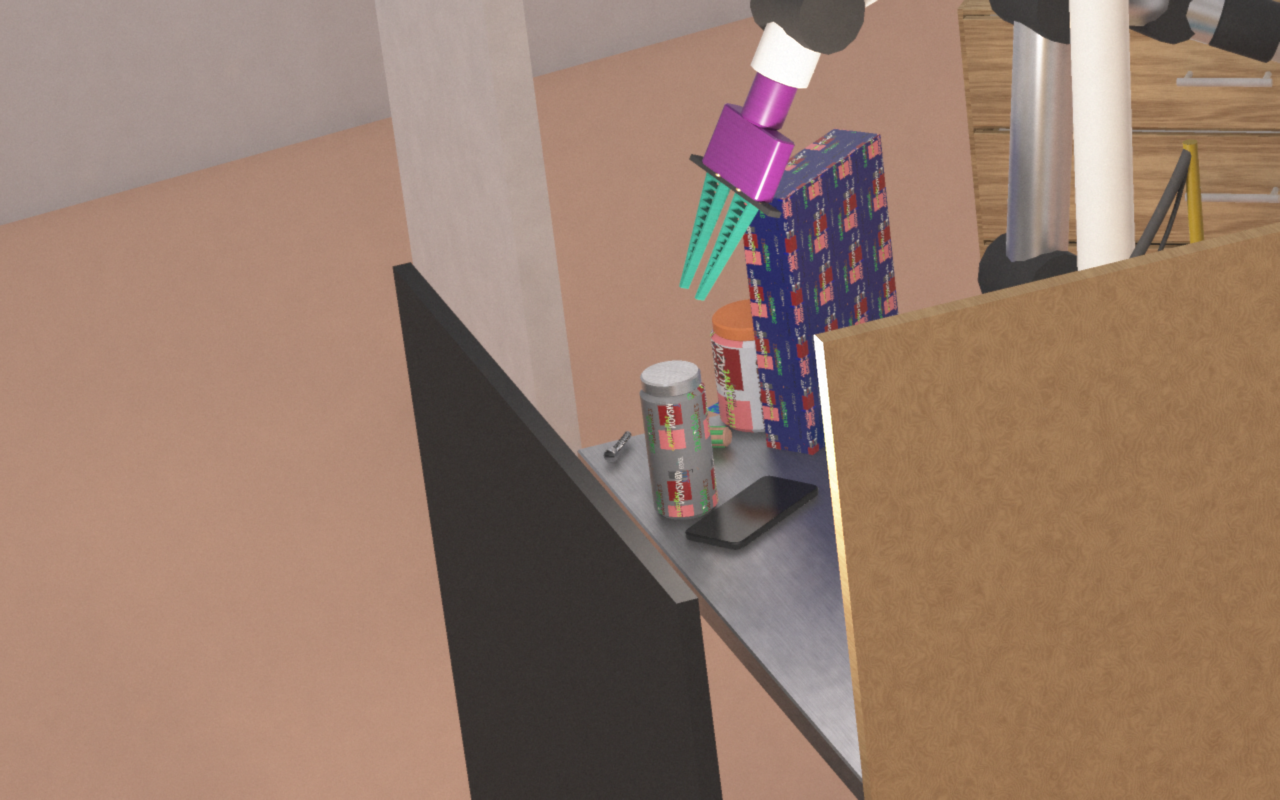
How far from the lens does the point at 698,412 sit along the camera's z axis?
4.677 m

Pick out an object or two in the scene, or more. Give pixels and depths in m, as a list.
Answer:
- jar [678, 440]: 4.678 m
- phone [751, 512]: 4.698 m

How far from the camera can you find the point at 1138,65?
596.2 centimetres

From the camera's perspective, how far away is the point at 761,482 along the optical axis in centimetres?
476.1

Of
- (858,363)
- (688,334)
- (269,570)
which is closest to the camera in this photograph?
(858,363)

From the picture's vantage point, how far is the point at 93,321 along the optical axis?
7.528 m

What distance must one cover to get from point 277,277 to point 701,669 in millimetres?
3676

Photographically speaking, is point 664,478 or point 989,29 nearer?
point 664,478

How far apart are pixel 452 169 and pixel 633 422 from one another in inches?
20.89

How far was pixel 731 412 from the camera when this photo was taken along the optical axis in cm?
489.3

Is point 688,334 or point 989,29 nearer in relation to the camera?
point 989,29

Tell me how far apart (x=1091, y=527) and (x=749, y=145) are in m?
0.485

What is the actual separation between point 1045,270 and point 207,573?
2.197 m

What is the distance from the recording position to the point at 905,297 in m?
7.231

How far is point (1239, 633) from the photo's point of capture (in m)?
4.188

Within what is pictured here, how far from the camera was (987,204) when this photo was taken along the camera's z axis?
6.113 metres

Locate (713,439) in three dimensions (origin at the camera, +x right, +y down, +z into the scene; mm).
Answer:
(77, 41, 4862)

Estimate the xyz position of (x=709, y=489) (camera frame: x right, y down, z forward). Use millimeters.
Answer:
(71, 91, 4714)
